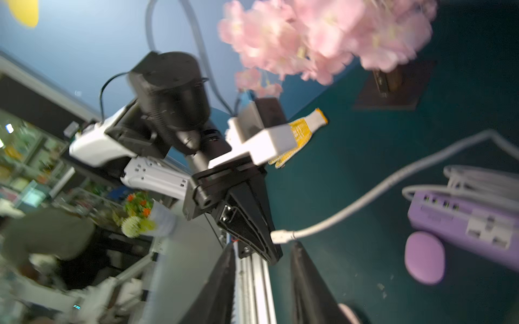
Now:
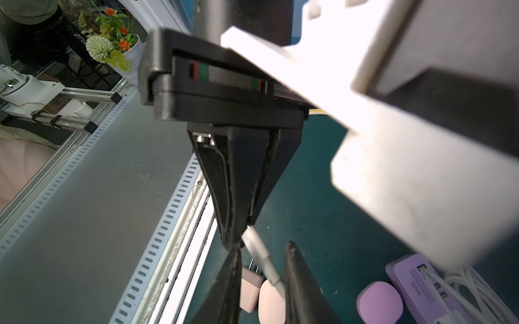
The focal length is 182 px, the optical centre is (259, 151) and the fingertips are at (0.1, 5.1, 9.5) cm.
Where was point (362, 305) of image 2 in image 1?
[411, 267]
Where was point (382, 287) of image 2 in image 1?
[415, 238]
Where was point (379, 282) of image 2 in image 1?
[409, 236]
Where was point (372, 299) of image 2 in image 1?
[415, 256]
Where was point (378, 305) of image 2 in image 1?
[422, 257]
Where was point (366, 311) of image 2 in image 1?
[418, 269]
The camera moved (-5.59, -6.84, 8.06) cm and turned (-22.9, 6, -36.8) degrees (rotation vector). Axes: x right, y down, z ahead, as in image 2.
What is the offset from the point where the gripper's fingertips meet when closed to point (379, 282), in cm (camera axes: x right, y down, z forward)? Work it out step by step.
Match in image 1: (409, 236)
Lens distortion: small, but non-square pixels can throw off triangulation
Estimated depth ~ 26.1 cm
Right of the camera ~ 17.2 cm
Down from the camera ~ 17.5 cm
Offset = (right, down, depth) - fingertips = (17.2, 17.5, 26.1) - (0.1, 5.1, 9.5) = (17.1, 12.4, 16.6) cm
Between the fingers? no
